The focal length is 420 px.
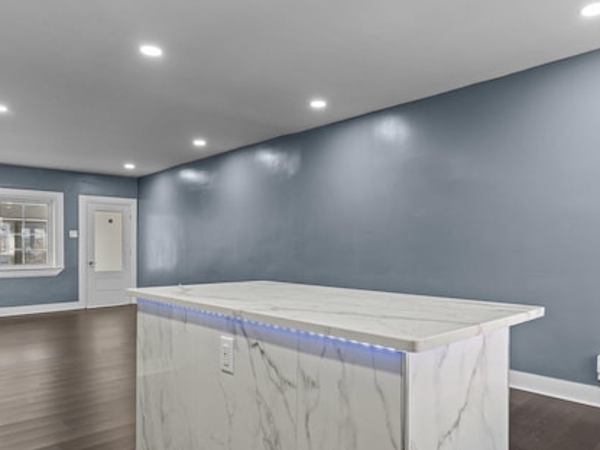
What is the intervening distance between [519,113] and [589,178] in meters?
0.76

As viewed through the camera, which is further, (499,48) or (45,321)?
(45,321)

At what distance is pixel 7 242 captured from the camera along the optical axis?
752cm

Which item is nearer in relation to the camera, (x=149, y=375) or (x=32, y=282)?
(x=149, y=375)

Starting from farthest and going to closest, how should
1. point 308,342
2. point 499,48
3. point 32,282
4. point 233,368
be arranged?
point 32,282
point 499,48
point 233,368
point 308,342

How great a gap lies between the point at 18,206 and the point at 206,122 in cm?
470

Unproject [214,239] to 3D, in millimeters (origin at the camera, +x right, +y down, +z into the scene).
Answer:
(-1301, 240, 6607)

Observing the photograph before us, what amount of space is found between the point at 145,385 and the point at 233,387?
29.7 inches

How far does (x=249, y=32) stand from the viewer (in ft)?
9.42

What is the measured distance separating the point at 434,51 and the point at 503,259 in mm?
1735

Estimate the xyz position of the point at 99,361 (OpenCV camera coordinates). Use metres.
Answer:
(-2.02, 1.39, 4.33)

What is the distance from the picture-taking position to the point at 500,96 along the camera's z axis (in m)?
3.48

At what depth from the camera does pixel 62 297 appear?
307 inches

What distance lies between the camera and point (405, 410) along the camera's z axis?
1.04m

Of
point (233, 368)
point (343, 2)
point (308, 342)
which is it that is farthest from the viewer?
point (343, 2)

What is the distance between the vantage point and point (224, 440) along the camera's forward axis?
1.60 meters

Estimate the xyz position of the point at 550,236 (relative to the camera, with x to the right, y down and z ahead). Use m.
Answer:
(1.96, 0.09, 3.15)

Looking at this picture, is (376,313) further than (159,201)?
No

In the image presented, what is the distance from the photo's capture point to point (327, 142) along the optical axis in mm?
4949

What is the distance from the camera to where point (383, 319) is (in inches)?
49.9

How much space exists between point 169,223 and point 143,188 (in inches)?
51.6

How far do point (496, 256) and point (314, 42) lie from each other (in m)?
2.22

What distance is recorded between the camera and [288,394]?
1.35 meters
